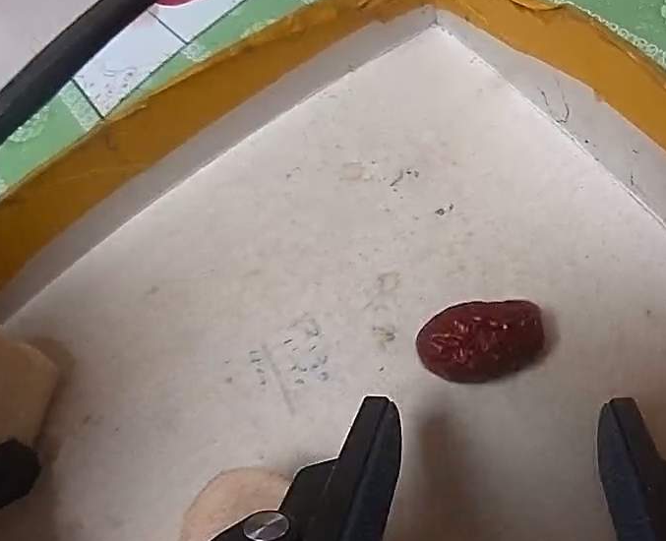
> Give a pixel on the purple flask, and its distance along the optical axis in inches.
Purple flask not visible.
> what is distance of the spot at (599,55) to the camera
5.2 inches.
> Locate a dried date with one point.
(482,339)
> Less than 3 inches between the lens and the spot at (564,452)? Reply YES or NO.
NO.
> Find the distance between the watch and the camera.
No watch visible.
